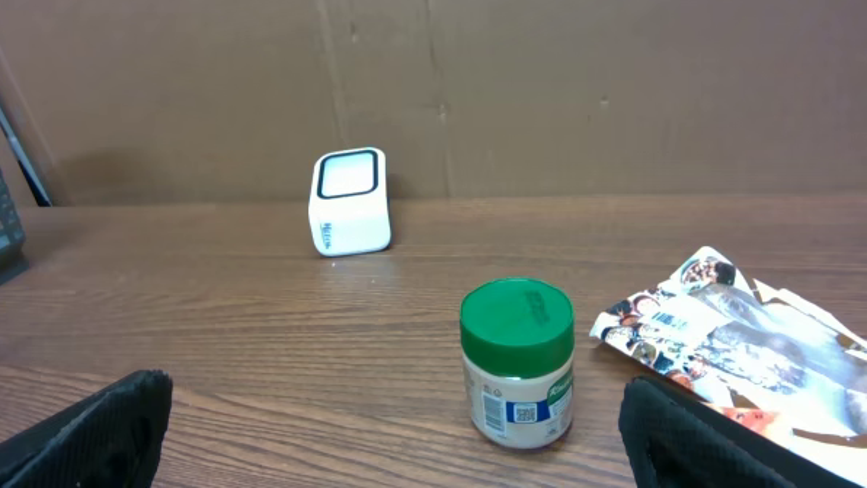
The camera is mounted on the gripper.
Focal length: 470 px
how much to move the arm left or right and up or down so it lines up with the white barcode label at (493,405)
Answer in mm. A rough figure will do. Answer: right: 55 mm, down: 137 mm
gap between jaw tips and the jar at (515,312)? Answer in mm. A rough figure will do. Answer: 192 mm
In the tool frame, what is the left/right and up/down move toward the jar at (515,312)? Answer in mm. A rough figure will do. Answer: right: 68 mm, down: 89 mm
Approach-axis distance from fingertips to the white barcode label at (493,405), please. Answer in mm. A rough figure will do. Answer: 133 mm
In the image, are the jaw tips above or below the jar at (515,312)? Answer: below
